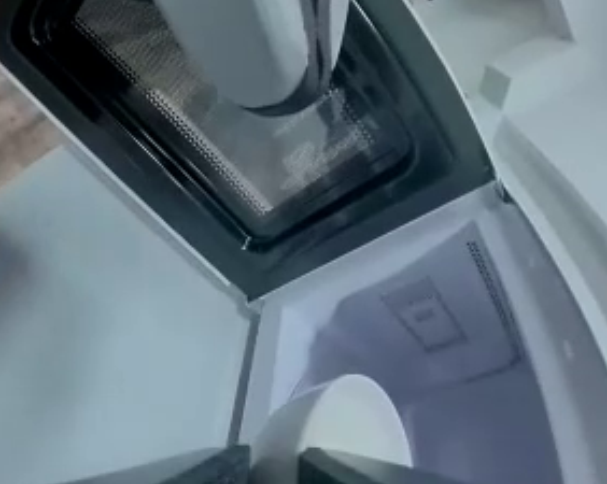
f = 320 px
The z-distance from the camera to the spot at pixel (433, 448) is 343 mm.
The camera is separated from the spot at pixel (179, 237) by 274 mm.
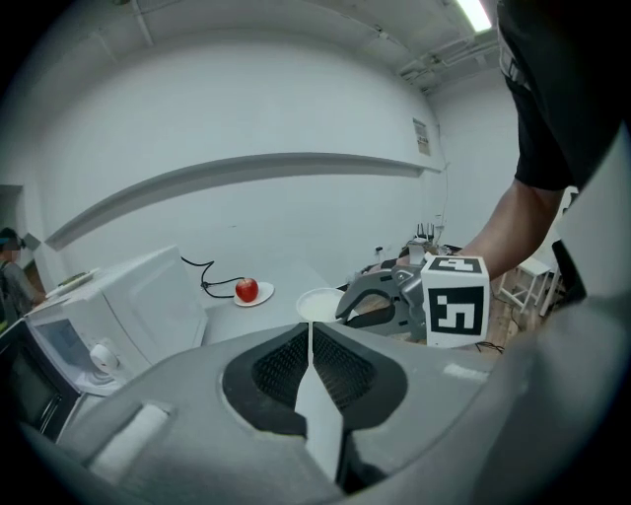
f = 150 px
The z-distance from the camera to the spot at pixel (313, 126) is 1053 mm.
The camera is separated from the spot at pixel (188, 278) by 344 mm.
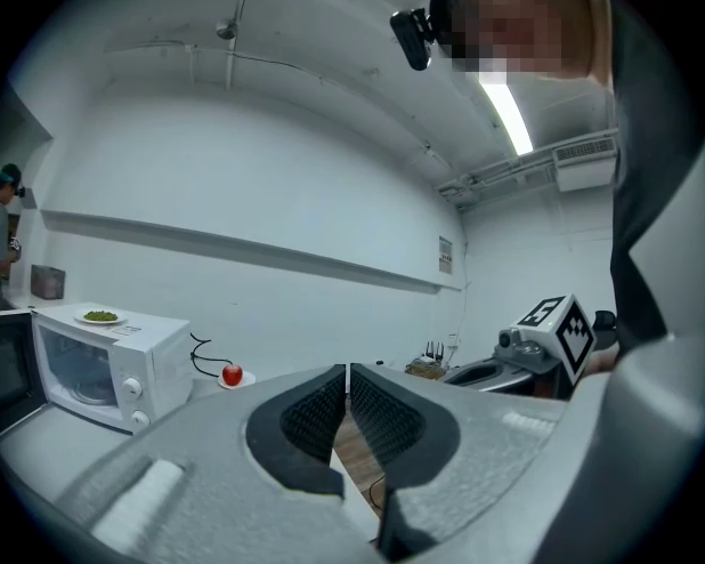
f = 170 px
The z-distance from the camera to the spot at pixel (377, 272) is 1966 mm.
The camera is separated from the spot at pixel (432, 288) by 2523 mm.
